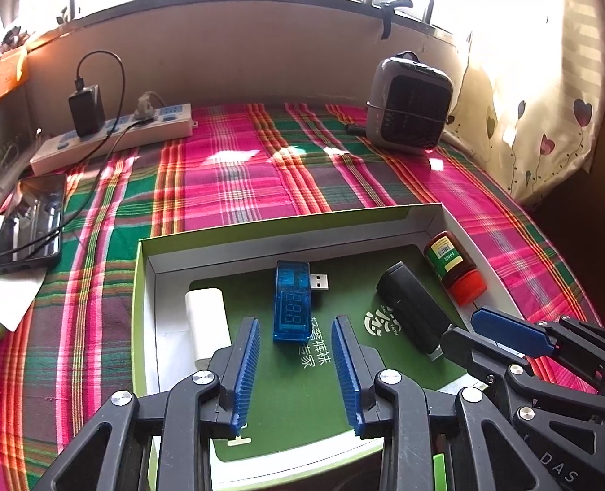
viewer distance to the point at x=326, y=301 = 18.2 cm
depth at the point at x=228, y=281 = 18.2 cm
the point at x=249, y=110 range from camera = 40.6 cm
more distant: the point at x=406, y=452 or the point at x=329, y=205 = the point at x=329, y=205
the point at x=131, y=180 distance from viewpoint = 25.1 cm
dist the point at x=228, y=281 to the point at x=131, y=180 = 17.7 cm
the point at x=429, y=267 z distance from camera = 21.6 cm
